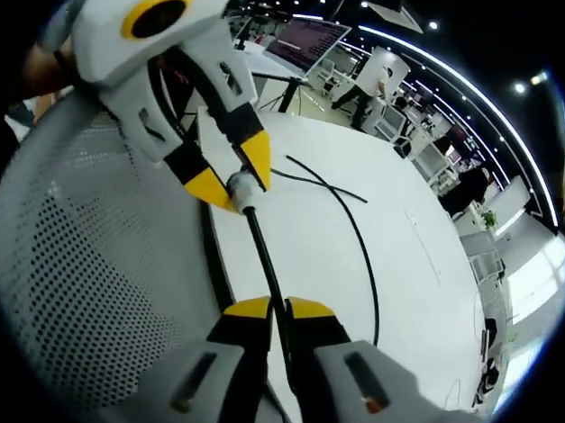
additional distance pixel 183,260 beyond pixel 200,173:
11.7 cm
how much farther pixel 338,188 is than pixel 296,243:
13.7 cm
pixel 383,124 distance from viewpoint:
253.9 cm
pixel 365,329 depth (from camera):
26.1 cm
depth to pixel 383,349:
24.5 cm
